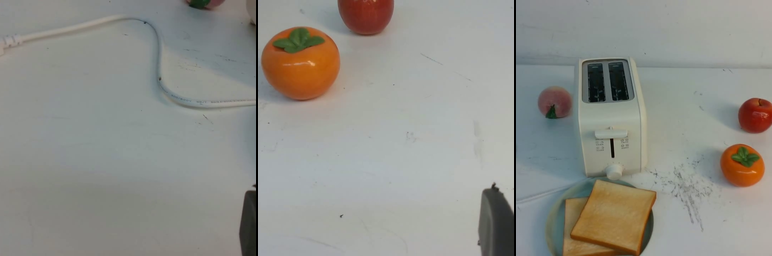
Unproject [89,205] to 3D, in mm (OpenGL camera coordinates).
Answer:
(-27, -54, -227)

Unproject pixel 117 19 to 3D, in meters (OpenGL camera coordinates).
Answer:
(-0.013, 0.143, -0.429)

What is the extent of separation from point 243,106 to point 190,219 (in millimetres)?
166

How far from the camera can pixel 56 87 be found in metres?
0.310

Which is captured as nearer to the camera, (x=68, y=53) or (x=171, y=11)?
(x=68, y=53)

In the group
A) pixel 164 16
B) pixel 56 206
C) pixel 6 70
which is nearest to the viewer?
pixel 56 206

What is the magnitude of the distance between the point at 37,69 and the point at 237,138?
8.14 inches

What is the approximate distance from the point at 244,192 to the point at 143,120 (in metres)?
0.110

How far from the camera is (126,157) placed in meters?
0.263

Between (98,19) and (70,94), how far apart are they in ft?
0.491

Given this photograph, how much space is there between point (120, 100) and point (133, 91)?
0.069 feet

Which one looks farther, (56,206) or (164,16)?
(164,16)

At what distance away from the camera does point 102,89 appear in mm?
321

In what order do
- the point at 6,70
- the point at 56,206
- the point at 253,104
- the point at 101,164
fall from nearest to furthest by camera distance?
the point at 56,206 < the point at 101,164 < the point at 6,70 < the point at 253,104

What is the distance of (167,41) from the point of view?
0.415 metres

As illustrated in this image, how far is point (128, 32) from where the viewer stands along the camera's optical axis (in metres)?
0.413

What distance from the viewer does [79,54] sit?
0.356 metres

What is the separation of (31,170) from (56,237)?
0.056 meters

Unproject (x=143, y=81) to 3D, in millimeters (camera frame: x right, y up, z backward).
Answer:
(17, 51, -344)

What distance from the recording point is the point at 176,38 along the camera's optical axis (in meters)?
0.427

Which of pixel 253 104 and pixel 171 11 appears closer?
pixel 253 104

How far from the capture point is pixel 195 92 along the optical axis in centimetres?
34.7

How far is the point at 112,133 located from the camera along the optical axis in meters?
0.281
